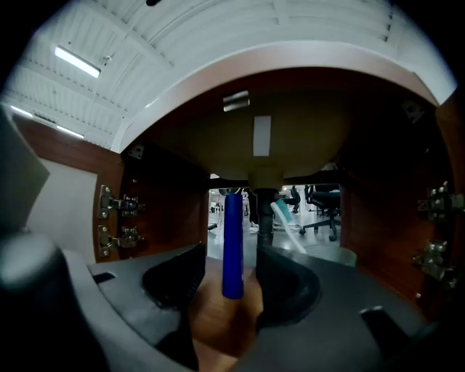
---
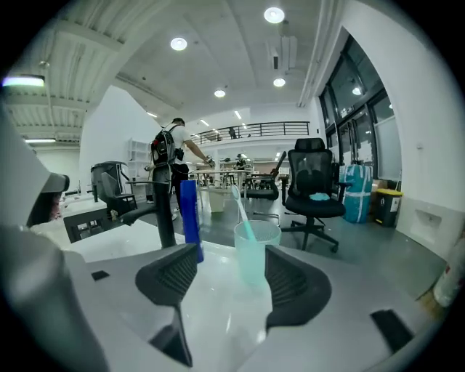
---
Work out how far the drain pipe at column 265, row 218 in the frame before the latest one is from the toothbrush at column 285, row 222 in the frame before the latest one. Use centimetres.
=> about 9.5 centimetres
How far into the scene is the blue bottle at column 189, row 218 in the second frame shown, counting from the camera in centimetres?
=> about 19.4 centimetres
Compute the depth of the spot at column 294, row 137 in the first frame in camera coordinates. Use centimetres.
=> about 14.5 centimetres
